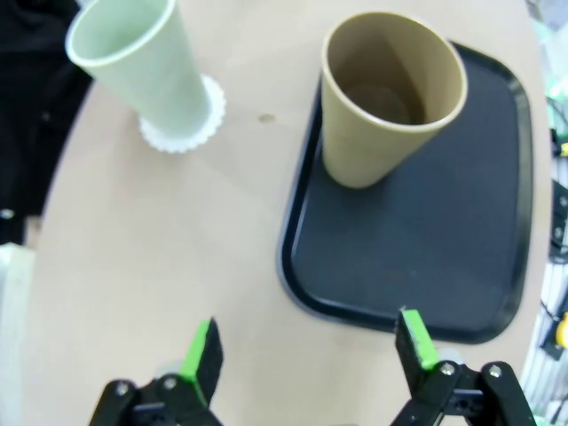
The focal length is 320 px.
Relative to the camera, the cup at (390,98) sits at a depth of 26 centimetres.
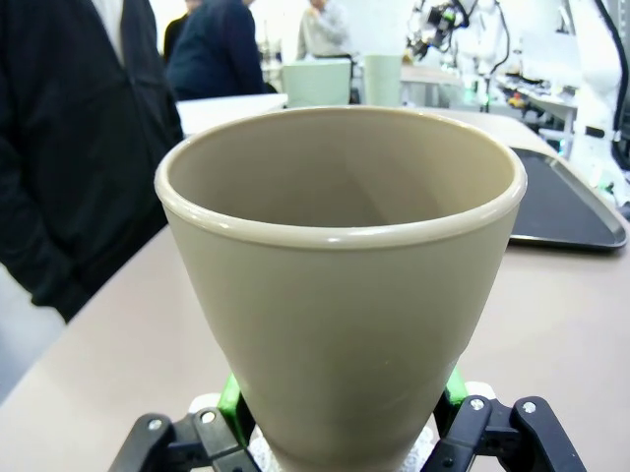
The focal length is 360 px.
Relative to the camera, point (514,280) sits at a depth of 28 centimetres.
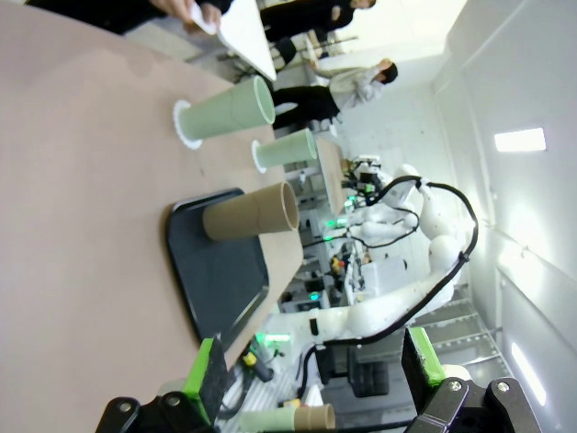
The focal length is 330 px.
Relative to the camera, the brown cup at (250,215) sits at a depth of 56 centimetres.
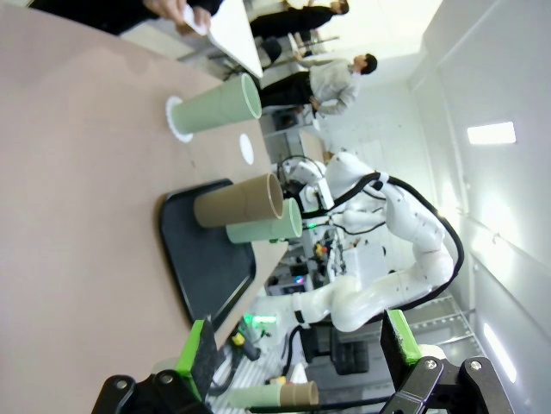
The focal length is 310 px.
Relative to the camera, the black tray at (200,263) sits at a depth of 58 centimetres.
